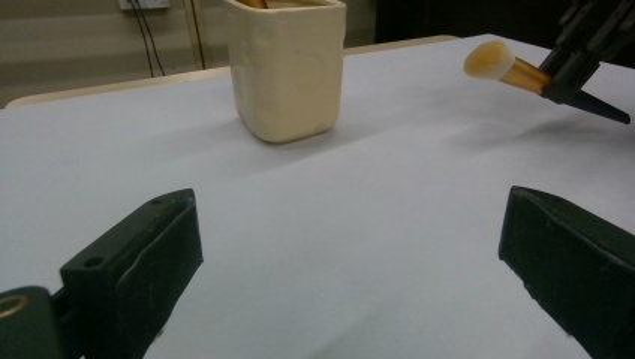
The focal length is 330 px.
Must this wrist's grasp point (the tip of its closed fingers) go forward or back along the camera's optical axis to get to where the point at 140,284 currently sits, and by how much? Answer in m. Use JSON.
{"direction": "back", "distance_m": 0.053}

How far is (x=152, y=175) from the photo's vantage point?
0.814 ft

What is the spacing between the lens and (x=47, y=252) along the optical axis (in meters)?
0.187

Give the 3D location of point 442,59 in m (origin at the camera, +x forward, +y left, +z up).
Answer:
(0.512, -0.197, 0.191)

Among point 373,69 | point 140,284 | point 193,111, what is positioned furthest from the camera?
point 373,69

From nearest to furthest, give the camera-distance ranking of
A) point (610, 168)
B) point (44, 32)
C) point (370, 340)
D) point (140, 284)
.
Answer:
point (140, 284)
point (370, 340)
point (610, 168)
point (44, 32)

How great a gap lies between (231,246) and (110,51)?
4.447 feet

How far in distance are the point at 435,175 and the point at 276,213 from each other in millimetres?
130

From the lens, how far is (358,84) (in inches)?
16.23

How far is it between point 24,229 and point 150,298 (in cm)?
20.2

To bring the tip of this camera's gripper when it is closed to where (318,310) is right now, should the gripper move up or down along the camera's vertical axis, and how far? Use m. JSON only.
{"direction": "down", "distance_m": 0.058}

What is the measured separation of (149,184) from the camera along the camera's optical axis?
0.239m

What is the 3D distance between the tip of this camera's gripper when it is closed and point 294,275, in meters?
0.082

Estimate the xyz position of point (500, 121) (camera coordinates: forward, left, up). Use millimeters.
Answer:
(339, -192, 61)

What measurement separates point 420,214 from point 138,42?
140.0 cm

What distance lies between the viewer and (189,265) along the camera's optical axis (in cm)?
7.9

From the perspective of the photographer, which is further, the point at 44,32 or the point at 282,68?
the point at 44,32

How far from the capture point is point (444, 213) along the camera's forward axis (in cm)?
22.2

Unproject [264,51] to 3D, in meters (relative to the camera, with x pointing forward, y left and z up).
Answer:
(0.233, 0.039, 0.092)

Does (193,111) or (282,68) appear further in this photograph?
(193,111)

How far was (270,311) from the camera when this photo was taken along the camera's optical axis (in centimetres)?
16.1

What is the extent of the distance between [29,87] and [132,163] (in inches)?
49.66

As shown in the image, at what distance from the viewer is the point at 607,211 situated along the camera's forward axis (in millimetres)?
228

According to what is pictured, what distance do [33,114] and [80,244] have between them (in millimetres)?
220

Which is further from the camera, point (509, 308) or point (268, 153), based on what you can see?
point (268, 153)

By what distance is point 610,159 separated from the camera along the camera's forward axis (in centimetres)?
28.4

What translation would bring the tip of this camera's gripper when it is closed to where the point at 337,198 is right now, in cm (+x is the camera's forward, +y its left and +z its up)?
(11.9, -0.4, -0.6)
